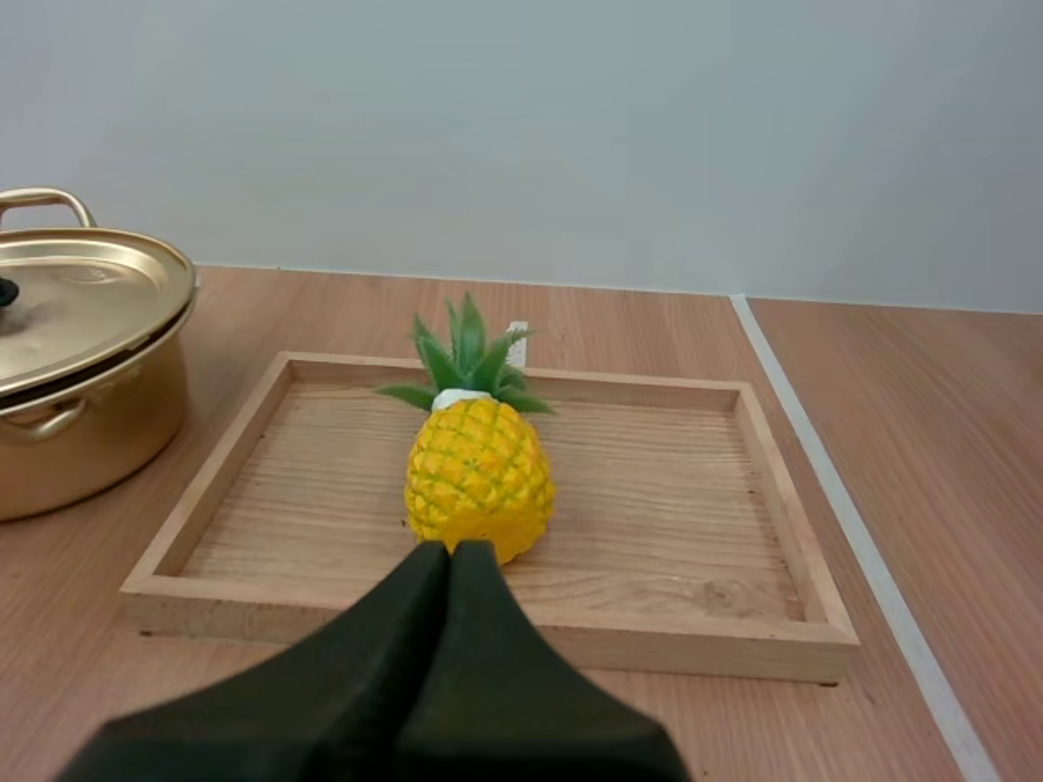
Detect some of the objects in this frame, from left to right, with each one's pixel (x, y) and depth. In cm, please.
- gold pot lid: [82, 297]; 28.8 cm
- gold metal pot: [93, 385]; 24.5 cm
- yellow toy pineapple: [478, 470]; 22.1 cm
- wooden tray: [680, 538]; 27.3 cm

